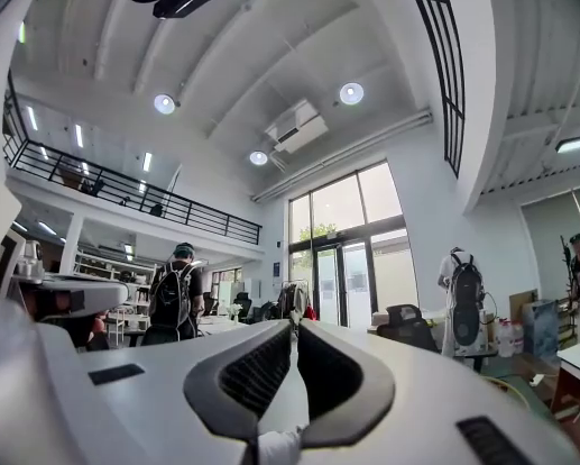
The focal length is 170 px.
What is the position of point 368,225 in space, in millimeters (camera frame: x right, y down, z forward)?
(1942, -191, 3942)

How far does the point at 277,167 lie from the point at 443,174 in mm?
5338

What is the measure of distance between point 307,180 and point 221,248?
11.341 feet

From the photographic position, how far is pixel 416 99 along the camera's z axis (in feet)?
8.670

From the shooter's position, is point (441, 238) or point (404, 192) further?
point (404, 192)

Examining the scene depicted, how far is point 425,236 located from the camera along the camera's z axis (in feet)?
9.400

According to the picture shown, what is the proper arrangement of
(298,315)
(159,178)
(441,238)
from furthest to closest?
(159,178), (298,315), (441,238)

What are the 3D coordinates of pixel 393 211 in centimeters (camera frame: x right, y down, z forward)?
(243.1, -50.8, 359.5)

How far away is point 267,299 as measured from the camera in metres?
5.282

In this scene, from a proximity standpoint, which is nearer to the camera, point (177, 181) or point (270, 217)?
point (177, 181)

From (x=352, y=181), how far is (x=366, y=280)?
274.8 centimetres

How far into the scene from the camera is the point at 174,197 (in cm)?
440.2

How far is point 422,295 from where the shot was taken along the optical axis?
264.6 cm

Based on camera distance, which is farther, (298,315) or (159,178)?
(159,178)

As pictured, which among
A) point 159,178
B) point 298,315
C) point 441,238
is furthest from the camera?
point 159,178

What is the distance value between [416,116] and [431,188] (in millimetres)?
1774

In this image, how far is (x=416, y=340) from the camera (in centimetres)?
89.7

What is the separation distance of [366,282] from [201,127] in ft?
22.143

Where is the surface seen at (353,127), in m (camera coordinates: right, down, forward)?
(1.853, -3.122, 4.373)

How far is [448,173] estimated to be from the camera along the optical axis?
106.46 inches

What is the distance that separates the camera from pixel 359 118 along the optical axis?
4184 millimetres

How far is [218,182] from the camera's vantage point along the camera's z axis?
5.656m

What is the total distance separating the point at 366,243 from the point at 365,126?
3297 mm
